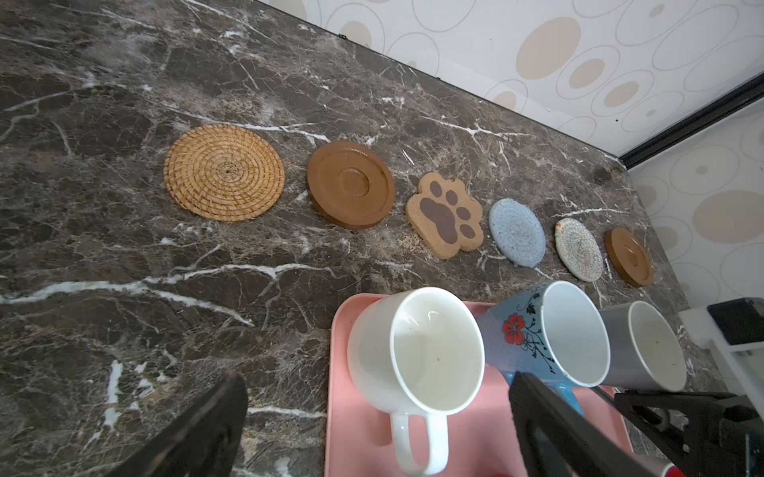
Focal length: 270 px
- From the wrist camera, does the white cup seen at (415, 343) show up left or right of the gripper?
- right
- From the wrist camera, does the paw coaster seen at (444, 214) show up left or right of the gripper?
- right
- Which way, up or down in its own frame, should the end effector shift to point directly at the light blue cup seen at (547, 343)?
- down
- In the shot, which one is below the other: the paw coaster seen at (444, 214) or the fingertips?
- the fingertips
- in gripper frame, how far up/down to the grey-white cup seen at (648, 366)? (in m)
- 0.136 m down
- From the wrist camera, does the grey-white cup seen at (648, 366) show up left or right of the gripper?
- right
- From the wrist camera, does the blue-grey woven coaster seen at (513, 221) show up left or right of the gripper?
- right
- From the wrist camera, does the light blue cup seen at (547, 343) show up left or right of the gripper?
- right
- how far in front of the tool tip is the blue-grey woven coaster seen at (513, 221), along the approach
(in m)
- 0.315 m
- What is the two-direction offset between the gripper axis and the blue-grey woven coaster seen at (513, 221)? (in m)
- 0.211 m right and 0.074 m down
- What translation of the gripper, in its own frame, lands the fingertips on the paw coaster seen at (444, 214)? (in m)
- 0.092 m right, 0.046 m down and 0.274 m forward
